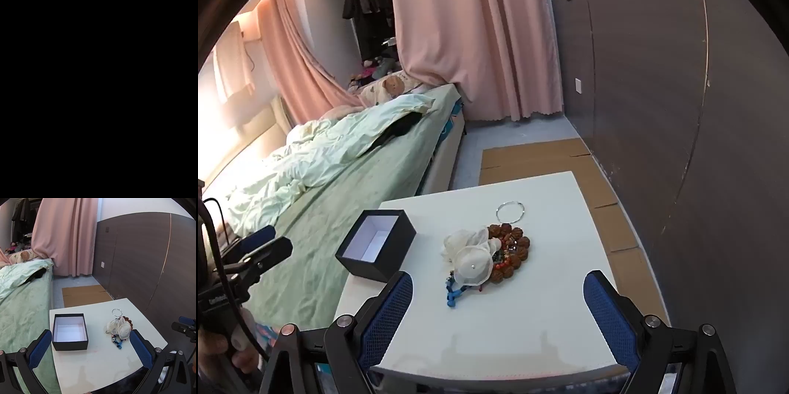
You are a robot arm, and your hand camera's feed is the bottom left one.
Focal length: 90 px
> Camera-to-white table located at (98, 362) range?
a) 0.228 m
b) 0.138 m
a) 0.228 m
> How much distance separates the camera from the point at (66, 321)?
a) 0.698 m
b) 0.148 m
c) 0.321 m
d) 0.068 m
c) 0.321 m
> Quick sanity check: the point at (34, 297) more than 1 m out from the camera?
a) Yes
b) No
b) No
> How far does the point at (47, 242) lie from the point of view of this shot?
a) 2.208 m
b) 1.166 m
b) 1.166 m
